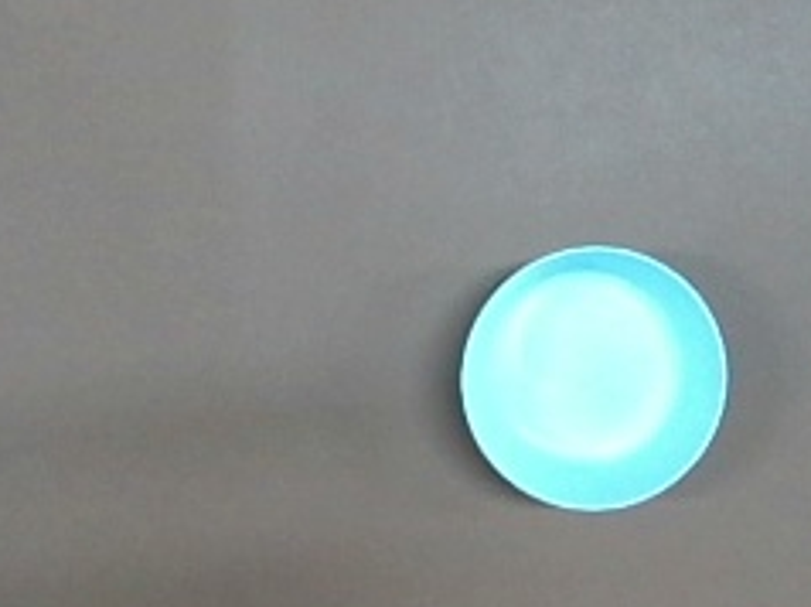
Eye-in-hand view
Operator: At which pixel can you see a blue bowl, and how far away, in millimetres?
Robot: [591, 380], 637 millimetres
